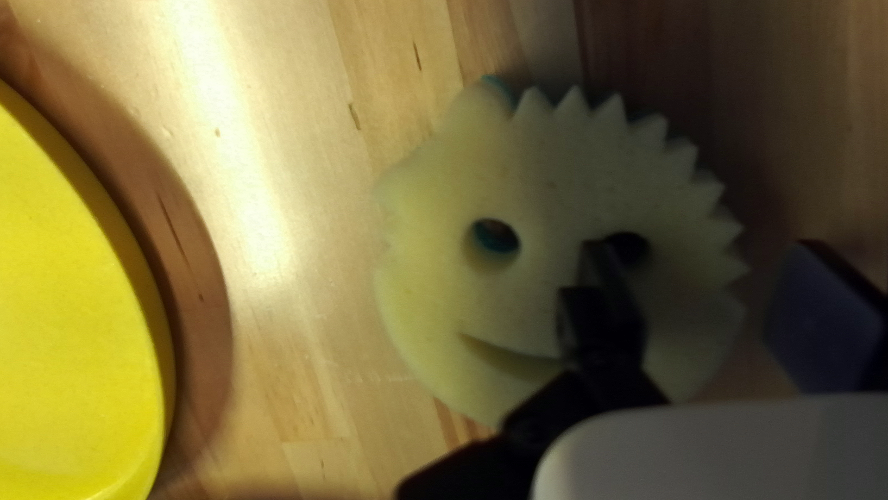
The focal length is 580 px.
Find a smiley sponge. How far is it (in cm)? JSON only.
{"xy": [537, 176], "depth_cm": 14.3}
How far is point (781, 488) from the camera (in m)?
0.067
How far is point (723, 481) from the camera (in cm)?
6.8
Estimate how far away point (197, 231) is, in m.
0.208
